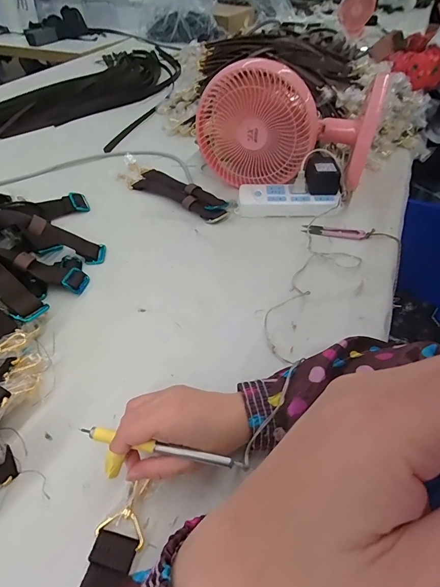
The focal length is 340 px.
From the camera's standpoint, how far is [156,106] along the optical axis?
3.340 feet

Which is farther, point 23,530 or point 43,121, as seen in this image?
point 43,121

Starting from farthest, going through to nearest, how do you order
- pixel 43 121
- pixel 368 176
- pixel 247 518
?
pixel 43 121 > pixel 368 176 > pixel 247 518

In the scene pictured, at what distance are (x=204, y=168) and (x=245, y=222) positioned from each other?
0.22 meters

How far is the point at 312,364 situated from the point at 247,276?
219mm

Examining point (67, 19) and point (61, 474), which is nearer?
point (61, 474)

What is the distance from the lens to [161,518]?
30.5 centimetres

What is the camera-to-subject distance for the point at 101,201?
677mm

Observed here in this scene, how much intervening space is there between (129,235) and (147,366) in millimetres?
278

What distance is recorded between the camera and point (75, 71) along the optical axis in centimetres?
131.2

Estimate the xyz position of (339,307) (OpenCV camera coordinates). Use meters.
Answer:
(0.161, 0.019, 0.464)

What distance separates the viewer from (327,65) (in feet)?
2.81

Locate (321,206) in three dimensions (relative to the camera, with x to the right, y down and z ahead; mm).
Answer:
(180, -153, 611)

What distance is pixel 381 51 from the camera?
1.41m

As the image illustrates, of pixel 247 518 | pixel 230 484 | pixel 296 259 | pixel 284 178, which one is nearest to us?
pixel 247 518

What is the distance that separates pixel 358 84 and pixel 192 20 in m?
1.29

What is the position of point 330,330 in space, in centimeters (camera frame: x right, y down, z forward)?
(14.2, 4.8, 44.4)

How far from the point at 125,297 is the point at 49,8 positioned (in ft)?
7.62

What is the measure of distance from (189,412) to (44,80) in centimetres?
147.7

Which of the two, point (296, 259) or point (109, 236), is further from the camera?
point (109, 236)

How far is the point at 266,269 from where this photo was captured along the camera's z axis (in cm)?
52.7

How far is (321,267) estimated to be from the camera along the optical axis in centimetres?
52.8

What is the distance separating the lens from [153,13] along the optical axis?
1664mm
